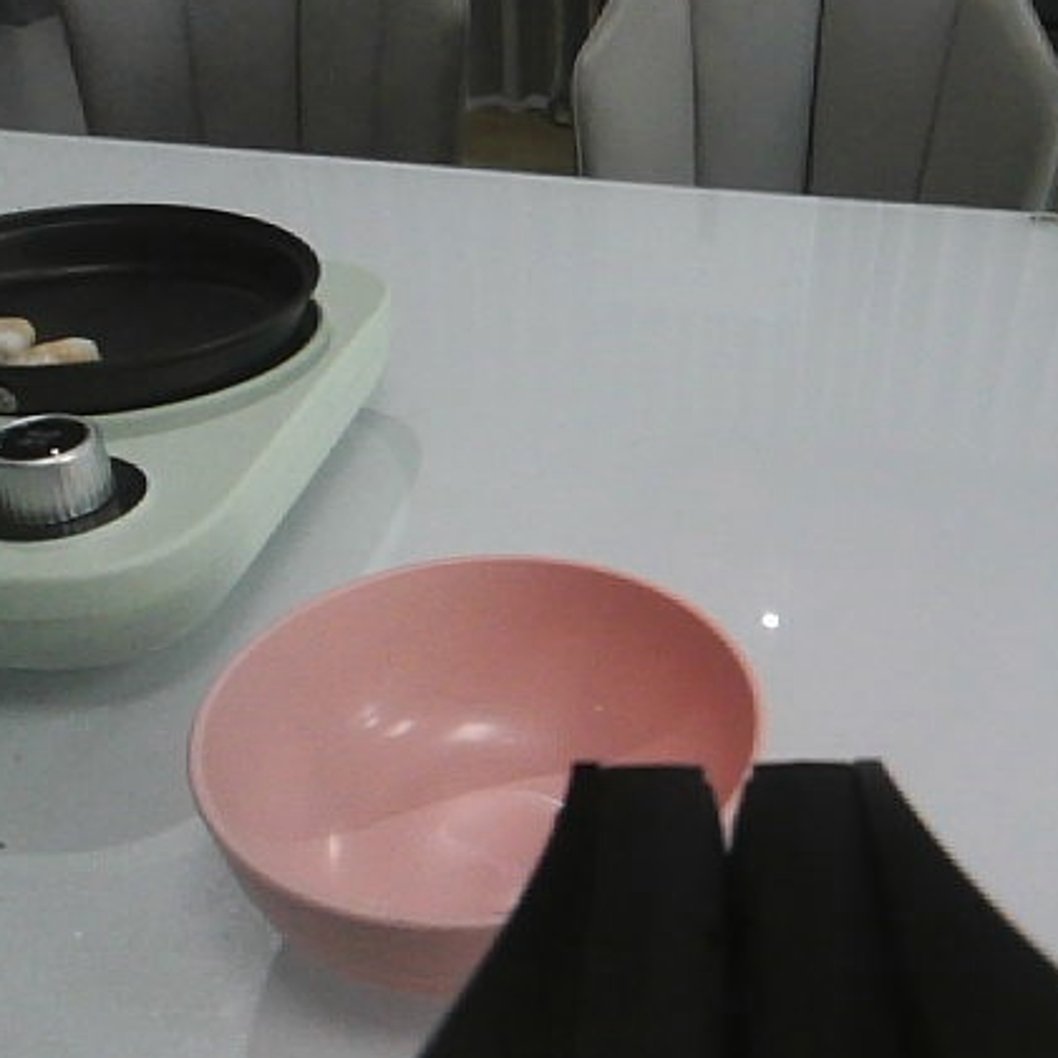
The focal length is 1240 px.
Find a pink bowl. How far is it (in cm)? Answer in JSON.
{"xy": [386, 749], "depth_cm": 33.9}
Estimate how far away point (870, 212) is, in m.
0.87
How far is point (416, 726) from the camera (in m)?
0.34
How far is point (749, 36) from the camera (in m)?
1.27
